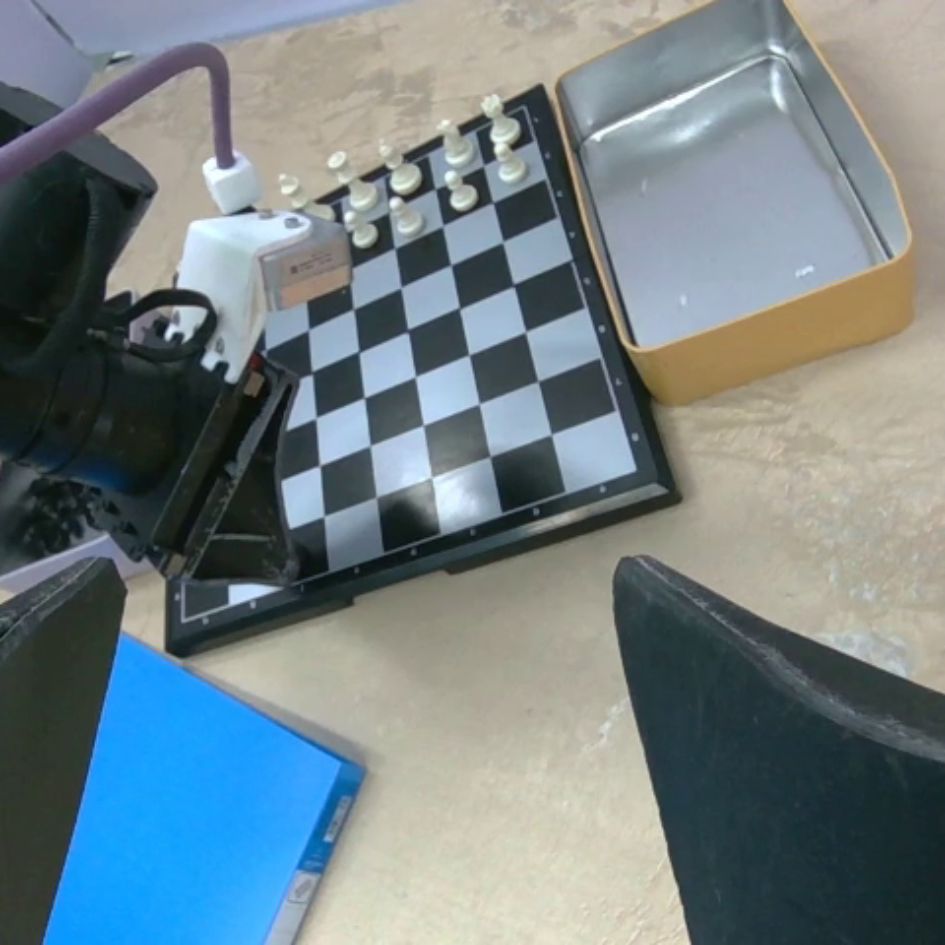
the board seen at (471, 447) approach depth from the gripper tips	19.8 cm
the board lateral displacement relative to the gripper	5.0 cm right
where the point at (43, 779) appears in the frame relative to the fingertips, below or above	below
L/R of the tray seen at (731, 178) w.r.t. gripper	right
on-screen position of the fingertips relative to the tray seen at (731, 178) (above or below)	below
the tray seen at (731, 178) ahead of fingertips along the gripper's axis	30.9 cm
